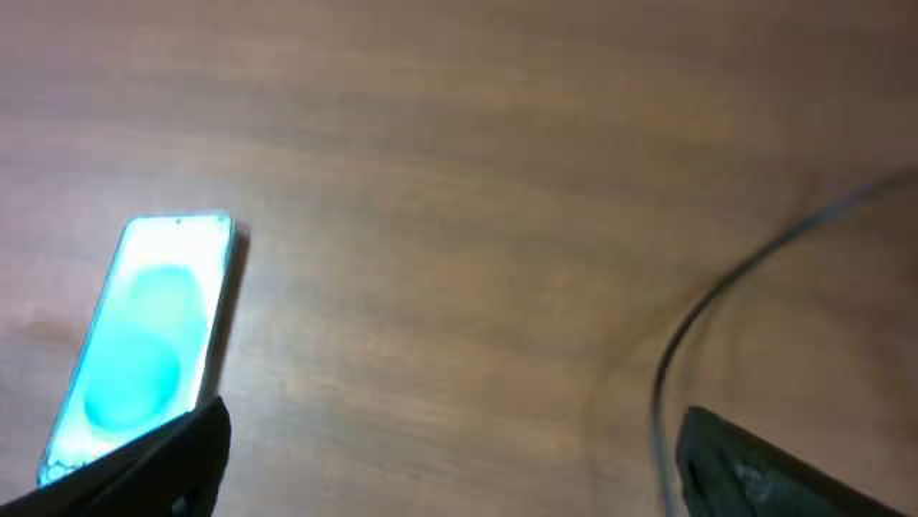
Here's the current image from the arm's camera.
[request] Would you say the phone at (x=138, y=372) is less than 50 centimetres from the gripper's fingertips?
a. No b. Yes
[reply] b
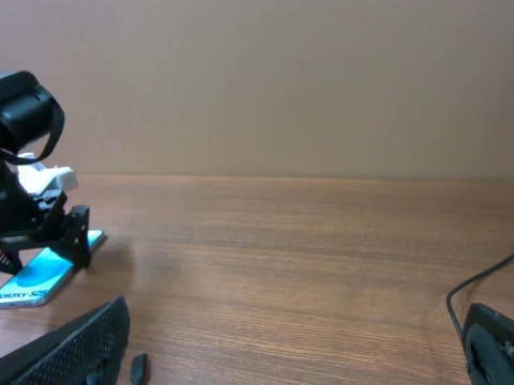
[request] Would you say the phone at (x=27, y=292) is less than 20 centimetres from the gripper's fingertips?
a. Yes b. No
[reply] b
